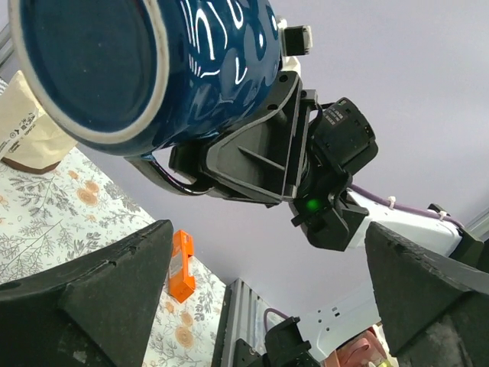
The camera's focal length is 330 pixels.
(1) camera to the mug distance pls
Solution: 4.2 in
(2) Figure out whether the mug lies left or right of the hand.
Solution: left
